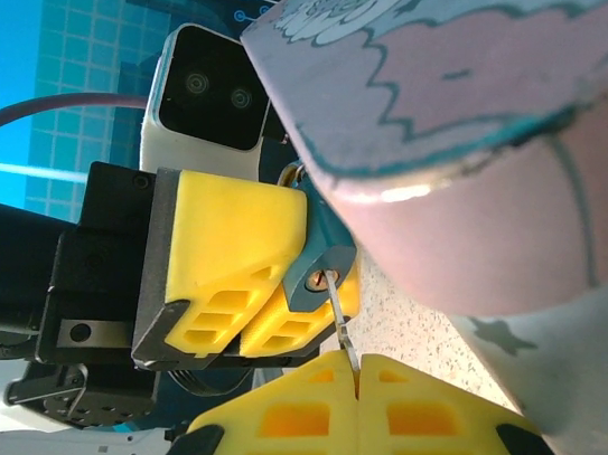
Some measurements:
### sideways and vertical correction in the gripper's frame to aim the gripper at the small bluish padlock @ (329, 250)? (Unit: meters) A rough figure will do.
Shift 0.01 m to the left and 0.02 m up.

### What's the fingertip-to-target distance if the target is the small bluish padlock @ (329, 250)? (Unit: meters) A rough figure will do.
I estimate 0.03 m.

